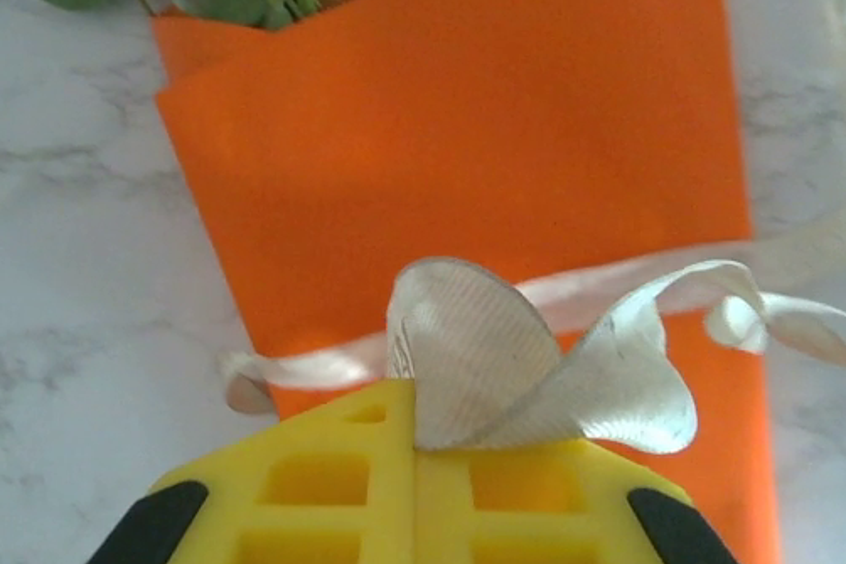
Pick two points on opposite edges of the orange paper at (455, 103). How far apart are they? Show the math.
Physical size ≈ 26.0 cm
Opposite edges: (186, 174), (727, 33)
Size in the image = √((727 − 186)² + (174 − 33)²) = 559 px
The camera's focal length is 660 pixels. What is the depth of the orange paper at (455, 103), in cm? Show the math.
Distance from the camera = focal length × physical size / size in the image = 660 × 26.0 / 559 = 30.7 cm
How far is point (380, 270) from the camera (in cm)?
28.9
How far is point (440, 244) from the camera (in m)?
0.29
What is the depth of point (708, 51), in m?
0.30
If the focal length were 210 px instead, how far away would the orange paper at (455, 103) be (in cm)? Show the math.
Distance from the camera = focal length × physical size / size in the image = 210 × 26.0 / 559 = 9.8 cm
